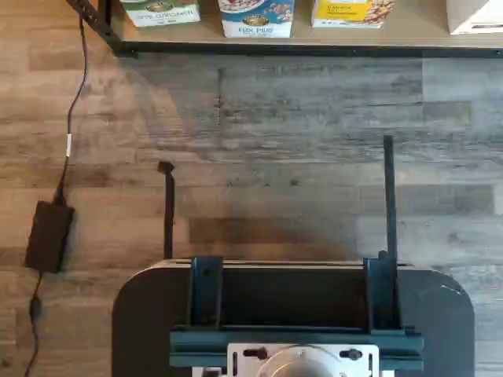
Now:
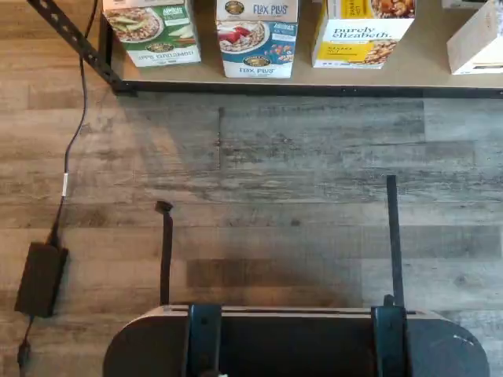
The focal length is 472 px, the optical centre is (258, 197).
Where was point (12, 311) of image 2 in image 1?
[22, 267]
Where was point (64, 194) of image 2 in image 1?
[68, 154]
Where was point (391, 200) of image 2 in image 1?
[388, 160]
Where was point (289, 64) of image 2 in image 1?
[288, 24]
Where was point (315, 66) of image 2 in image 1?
[314, 25]
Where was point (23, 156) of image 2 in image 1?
[27, 117]
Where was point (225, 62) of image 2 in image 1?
[224, 22]
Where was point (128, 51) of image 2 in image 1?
[127, 11]
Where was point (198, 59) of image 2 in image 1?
[197, 18]
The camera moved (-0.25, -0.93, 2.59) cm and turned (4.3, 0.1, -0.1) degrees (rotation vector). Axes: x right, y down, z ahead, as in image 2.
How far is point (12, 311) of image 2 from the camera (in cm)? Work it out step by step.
Match in image 1: (22, 267)
Lens distortion: small
With the camera's turn undone = (22, 267) rotated by (-4.3, -0.1, 0.1) degrees = (17, 303)
Shift in y = 303 − 311 = -8 px, too small to triangulate
Depth ≈ 96.0 cm
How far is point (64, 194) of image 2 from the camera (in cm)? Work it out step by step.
Match in image 1: (68, 154)
Lens distortion: small
With the camera's turn undone = (68, 154) rotated by (-4.3, -0.1, 0.1) degrees = (68, 189)
Shift in y = 189 − 194 = -5 px, too small to triangulate
Depth ≈ 98.2 cm
